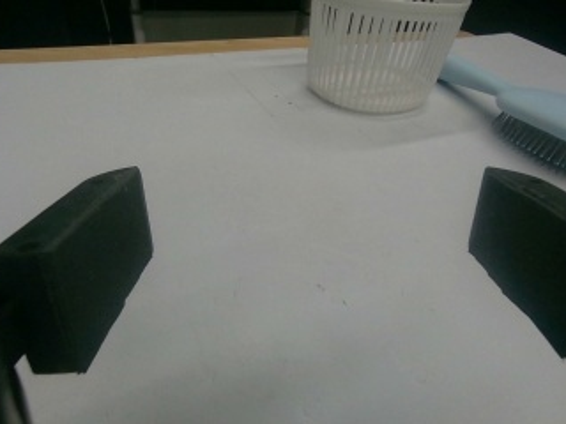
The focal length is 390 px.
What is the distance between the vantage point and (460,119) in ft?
1.198

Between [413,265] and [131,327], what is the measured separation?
0.144 metres

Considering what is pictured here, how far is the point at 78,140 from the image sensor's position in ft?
0.866

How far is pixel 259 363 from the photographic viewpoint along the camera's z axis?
15.7 centimetres

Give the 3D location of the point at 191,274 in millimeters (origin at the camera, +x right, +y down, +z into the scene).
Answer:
(-44, 30, 187)

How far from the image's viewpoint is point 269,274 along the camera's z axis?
193 millimetres

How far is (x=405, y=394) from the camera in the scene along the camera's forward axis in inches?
6.03

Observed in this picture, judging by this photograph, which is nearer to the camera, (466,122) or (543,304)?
(543,304)

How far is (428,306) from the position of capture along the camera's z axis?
0.618 feet

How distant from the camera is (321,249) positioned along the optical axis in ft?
0.690

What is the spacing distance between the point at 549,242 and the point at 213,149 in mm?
229

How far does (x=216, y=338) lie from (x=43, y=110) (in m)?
0.234

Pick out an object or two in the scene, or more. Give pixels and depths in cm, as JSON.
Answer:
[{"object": "basket", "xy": [386, 53], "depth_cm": 30.7}]

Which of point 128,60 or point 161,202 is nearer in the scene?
point 161,202

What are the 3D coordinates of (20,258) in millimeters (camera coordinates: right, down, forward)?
(-39, 7, 57)

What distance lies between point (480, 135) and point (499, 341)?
22.5 centimetres

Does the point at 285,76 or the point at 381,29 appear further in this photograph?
the point at 285,76

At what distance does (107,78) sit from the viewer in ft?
1.128
